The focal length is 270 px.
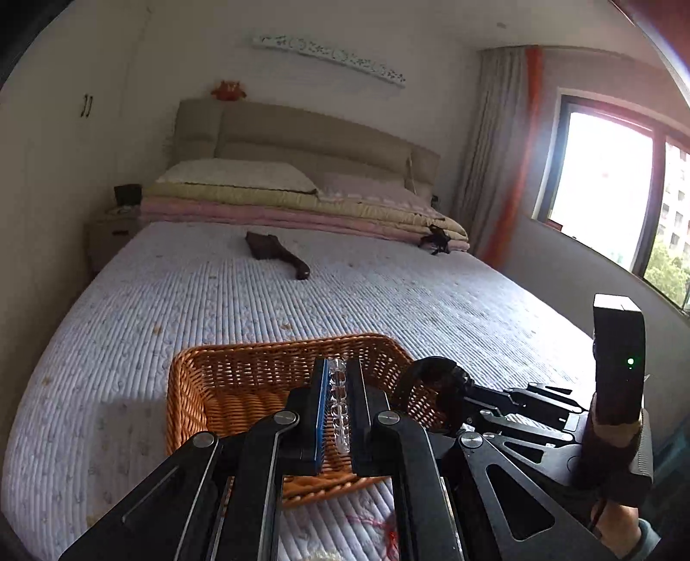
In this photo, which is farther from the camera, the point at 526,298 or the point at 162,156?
the point at 162,156

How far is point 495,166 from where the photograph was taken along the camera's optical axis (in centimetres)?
171.7

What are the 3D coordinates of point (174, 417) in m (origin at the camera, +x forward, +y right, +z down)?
(0.180, -0.143, 0.105)

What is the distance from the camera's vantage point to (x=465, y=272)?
1100 millimetres

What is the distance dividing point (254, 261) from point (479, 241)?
1.90 m

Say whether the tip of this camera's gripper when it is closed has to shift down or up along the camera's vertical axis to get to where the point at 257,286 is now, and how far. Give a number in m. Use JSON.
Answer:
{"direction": "up", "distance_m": 0.053}

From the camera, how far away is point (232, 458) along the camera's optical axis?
0.06m

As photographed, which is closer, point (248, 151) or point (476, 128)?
point (248, 151)

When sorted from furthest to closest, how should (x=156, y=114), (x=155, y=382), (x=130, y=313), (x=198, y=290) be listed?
(x=156, y=114), (x=198, y=290), (x=130, y=313), (x=155, y=382)

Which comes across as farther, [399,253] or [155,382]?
[399,253]

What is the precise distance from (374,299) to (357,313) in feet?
0.31

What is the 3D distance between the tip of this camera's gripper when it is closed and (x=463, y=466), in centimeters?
8.3

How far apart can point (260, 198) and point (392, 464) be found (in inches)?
42.42

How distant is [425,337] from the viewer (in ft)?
1.70

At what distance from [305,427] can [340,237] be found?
104.8 cm

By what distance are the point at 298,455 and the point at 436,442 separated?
0.136 ft

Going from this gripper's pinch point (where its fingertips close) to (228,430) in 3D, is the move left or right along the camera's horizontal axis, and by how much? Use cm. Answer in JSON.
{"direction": "left", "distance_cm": 11.6}

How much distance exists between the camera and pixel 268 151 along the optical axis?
136.6 cm

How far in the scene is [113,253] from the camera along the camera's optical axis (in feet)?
3.66

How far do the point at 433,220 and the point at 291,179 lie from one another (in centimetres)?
76.6

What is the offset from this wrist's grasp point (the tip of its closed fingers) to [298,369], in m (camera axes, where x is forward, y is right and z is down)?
(0.188, -0.050, 0.056)

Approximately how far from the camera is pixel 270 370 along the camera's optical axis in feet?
1.00

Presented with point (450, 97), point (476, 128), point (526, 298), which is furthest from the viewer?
point (476, 128)

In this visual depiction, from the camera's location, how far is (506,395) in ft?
0.54

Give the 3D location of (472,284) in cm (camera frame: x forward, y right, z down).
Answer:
(95.0, 51.7, -4.2)

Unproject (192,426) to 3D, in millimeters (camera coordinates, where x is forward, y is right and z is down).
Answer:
(200, -138, 122)

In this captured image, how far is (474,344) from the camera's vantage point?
0.54 metres
